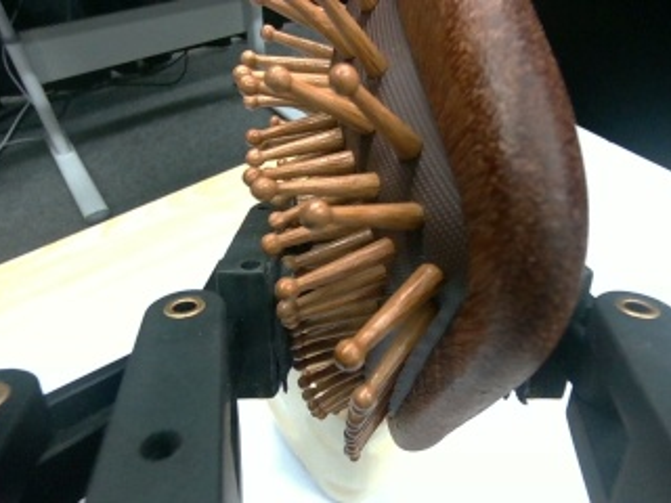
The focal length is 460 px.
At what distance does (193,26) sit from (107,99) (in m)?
0.53

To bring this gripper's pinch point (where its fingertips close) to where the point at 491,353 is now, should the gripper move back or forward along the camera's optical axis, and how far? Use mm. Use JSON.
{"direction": "back", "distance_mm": 42}

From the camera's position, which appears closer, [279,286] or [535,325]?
[535,325]

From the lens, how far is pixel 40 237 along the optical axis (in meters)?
1.29

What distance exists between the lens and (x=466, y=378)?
71 mm

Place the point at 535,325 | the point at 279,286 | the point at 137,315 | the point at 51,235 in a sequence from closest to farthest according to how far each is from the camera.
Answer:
the point at 535,325 → the point at 279,286 → the point at 137,315 → the point at 51,235

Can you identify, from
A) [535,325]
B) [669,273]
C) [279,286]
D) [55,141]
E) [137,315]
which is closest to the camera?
[535,325]

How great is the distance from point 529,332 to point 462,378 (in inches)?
0.57

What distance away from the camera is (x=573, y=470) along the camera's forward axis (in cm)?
25.1

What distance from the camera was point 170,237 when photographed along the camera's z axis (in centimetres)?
39.3

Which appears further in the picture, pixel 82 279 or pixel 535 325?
pixel 82 279

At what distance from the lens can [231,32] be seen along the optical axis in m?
1.63

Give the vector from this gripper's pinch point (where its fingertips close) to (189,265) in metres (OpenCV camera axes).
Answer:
(-0.120, 0.015, 0.246)

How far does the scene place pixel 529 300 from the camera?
0.06 m

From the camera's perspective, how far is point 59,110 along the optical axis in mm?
1741

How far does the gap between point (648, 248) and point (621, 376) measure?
0.38 meters

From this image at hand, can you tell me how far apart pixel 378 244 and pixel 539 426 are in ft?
0.79

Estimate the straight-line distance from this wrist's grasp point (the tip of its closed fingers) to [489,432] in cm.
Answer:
21.2

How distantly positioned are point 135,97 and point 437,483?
76.53 inches

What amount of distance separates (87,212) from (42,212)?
0.17 metres

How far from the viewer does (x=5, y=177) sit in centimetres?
147.1

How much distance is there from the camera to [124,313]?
32.2 centimetres

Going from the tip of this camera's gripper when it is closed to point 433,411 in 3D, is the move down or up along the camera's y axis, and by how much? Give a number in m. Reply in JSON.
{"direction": "down", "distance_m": 0.034}

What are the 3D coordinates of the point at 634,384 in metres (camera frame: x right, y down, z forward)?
(0.041, 0.018, 0.060)

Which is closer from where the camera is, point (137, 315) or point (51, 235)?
point (137, 315)

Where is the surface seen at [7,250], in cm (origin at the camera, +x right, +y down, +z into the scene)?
(-88.6, -0.3, 125.6)

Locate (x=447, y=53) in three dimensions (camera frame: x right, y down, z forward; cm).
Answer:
(1.5, -2.6, 6.0)
